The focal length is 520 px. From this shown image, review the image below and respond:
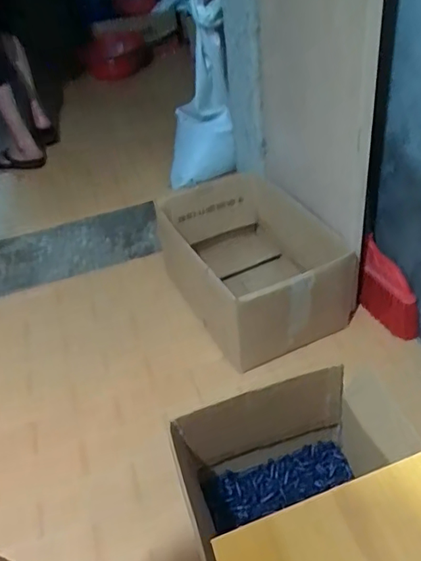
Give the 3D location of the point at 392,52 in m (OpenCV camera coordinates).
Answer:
(0.301, -0.377, 0.833)

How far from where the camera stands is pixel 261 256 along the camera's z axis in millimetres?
1358

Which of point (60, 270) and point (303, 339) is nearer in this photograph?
point (303, 339)

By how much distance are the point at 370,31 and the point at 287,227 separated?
594mm

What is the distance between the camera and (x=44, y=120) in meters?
1.78

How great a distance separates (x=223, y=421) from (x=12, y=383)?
70.7cm

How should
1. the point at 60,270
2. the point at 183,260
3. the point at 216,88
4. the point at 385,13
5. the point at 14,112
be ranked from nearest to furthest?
1. the point at 385,13
2. the point at 183,260
3. the point at 216,88
4. the point at 60,270
5. the point at 14,112

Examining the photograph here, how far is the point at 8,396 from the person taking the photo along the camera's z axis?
125.3 cm

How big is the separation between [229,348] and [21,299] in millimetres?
580

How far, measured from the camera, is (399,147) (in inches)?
37.13

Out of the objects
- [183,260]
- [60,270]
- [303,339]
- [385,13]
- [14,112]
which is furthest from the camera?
[14,112]

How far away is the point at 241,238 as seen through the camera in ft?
4.47

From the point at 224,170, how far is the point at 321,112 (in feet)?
1.39

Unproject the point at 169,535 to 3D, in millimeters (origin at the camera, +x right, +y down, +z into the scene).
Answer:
(-69, 431, 893)

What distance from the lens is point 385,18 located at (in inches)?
30.90

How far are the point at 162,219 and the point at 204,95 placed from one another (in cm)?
39.5

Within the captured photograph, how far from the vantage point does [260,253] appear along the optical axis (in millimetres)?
1357

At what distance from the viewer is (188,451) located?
754 millimetres

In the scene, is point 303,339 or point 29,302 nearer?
point 303,339

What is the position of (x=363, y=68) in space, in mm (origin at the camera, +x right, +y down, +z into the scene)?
(256, -355, 847)

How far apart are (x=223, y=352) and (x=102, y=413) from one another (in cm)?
34.3

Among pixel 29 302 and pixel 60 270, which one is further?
pixel 60 270

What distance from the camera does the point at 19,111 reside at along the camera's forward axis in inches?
72.82
